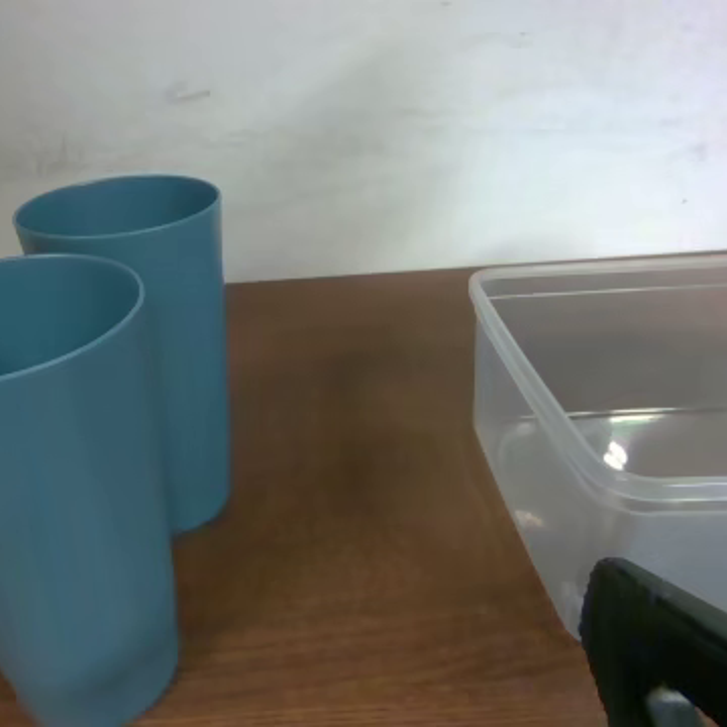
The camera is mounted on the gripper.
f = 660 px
In the photo, do the fingertips sit to the right or to the left of the container at [699, 382]? Answer: left
Is the end effector's horizontal position to the left of the cup at [164, 245]? Answer yes or no. Answer: no
The container at [699, 382] is the goal; which way does the cup at [164, 245] move relative to the camera: farther or closer? Answer: farther
Which vertical direction in the frame gets the cup at [164, 245] over to the container at [699, 382]? Answer: down
